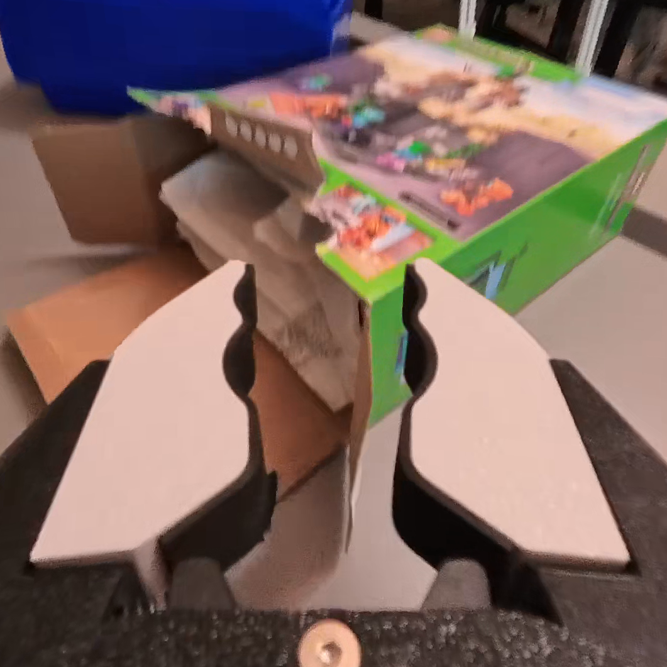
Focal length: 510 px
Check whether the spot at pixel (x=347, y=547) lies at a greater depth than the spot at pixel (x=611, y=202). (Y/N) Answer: N
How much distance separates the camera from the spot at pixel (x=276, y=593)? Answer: 202 mm
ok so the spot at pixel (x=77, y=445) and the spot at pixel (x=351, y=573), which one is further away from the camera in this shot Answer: The spot at pixel (x=351, y=573)
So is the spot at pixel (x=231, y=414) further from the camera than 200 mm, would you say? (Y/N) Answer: N
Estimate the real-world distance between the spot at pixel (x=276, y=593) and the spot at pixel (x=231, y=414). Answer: 147 mm
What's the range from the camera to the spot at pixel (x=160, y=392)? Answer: 86 mm
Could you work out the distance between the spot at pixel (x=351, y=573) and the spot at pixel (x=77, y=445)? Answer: 158 mm
